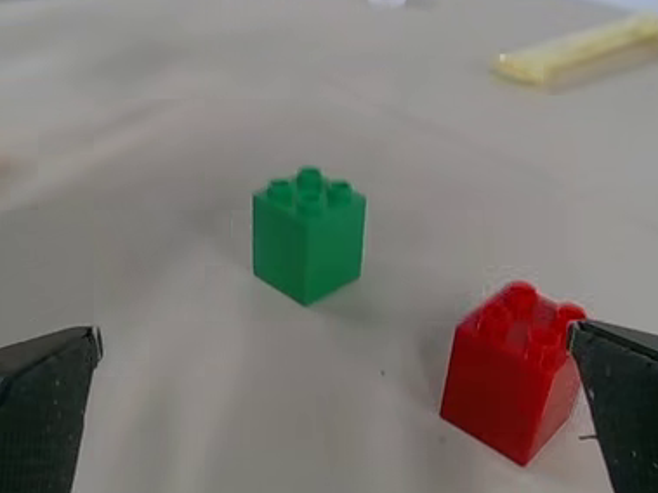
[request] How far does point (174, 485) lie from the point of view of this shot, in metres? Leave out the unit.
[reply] 0.189
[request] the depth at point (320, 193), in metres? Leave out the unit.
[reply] 0.265
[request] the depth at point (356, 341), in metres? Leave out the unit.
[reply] 0.249
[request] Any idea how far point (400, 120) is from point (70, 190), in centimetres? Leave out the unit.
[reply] 20.0
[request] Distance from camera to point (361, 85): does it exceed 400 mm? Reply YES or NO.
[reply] YES
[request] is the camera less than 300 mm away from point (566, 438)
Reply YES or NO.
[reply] YES
